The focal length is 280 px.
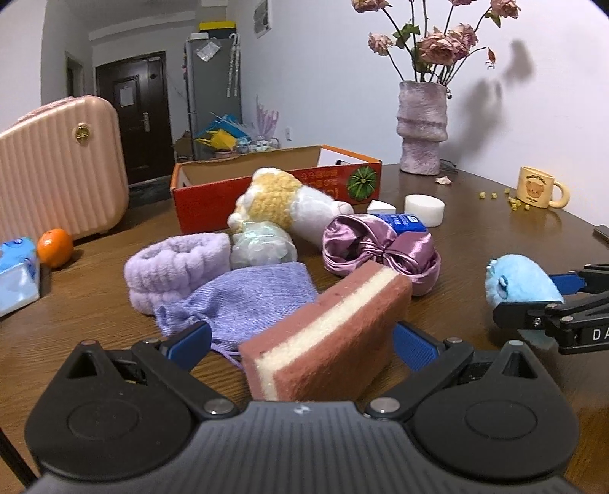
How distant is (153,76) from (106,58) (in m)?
0.911

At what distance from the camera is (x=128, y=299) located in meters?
0.249

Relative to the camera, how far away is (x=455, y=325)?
8.21 inches

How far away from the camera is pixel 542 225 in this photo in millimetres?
387

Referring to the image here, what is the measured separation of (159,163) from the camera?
4.005 meters

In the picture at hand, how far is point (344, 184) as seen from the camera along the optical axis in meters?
0.428

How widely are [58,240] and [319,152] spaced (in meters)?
0.550

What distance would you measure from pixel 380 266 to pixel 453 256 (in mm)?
197

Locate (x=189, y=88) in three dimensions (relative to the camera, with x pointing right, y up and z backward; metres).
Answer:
(-1.134, 1.656, -2.337)

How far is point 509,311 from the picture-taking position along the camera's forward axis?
0.148 meters

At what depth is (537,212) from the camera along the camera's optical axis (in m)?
0.449

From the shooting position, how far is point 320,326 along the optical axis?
12.2 cm

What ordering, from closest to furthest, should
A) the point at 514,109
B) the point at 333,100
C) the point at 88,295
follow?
the point at 88,295, the point at 514,109, the point at 333,100

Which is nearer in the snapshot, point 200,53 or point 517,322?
point 517,322

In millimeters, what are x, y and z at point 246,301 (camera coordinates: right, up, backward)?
(-40, -33, -196)

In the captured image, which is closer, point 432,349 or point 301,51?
point 432,349

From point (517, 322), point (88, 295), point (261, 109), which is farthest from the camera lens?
point (261, 109)

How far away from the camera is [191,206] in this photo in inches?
13.91

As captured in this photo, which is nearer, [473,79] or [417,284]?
[417,284]

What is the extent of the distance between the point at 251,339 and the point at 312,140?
1639mm

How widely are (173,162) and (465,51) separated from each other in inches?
179.48

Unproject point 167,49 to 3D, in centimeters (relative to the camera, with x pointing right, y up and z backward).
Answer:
(-209.1, 314.6, -316.5)

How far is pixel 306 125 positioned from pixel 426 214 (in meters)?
1.438
